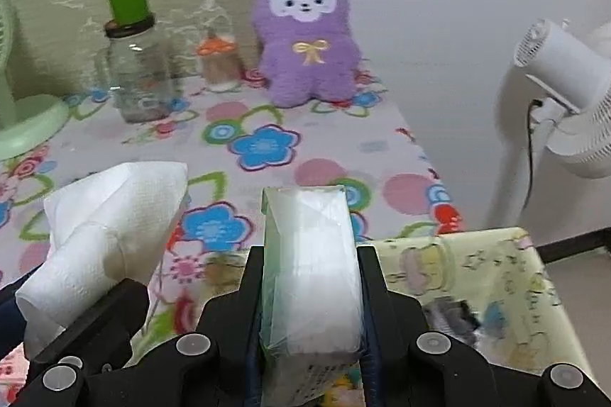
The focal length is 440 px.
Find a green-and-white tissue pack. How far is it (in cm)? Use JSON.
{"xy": [311, 275], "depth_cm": 9.5}
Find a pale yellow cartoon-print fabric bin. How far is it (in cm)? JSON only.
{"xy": [513, 282], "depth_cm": 24.0}
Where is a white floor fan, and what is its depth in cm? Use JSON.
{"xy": [591, 98], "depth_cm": 59.3}
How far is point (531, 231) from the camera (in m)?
1.093
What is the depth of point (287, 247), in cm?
10.1
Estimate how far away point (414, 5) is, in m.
0.682
